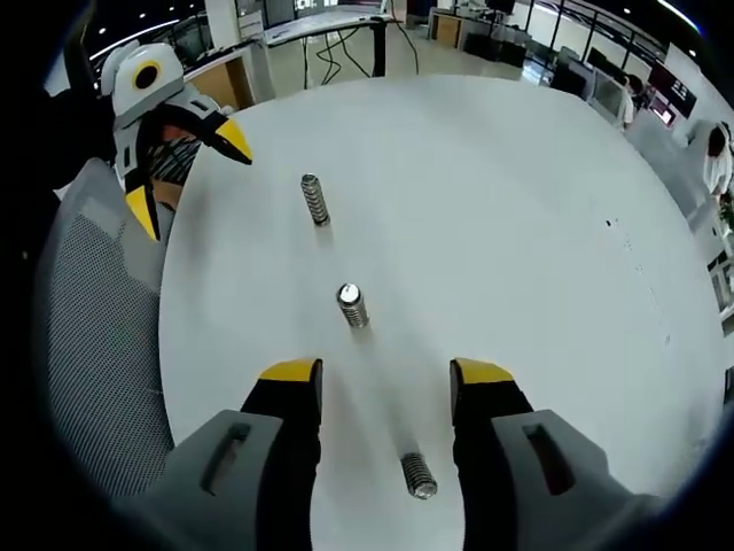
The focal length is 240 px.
1. How far away does the metal pin at (350,294) sit from the point where this was shot?
a. 0.293 m b. 0.142 m
b
2. Need depth of the spot at (517,339) from the camera.
a. 0.422 m b. 0.173 m c. 0.270 m
b
3. So how far away from us is the spot at (366,333) in this picture?
a. 0.258 m b. 0.180 m
b
4. Compute the depth of the spot at (396,245) in camera coordinates.
a. 0.478 m b. 0.221 m
b
5. please estimate depth for the spot at (366,342)
a. 0.330 m b. 0.176 m c. 0.618 m d. 0.094 m
b
6. What's the spatial distance between the spot at (366,333) and the metal pin at (350,294)?
a. 0.036 m b. 0.025 m c. 0.052 m d. 0.017 m
c
7. The spot at (462,92) or the spot at (526,387): which one is nearer the camera?
a. the spot at (462,92) b. the spot at (526,387)
b
8. Work out how far the spot at (474,165) is from the spot at (366,342).
a. 0.469 m b. 0.261 m
b
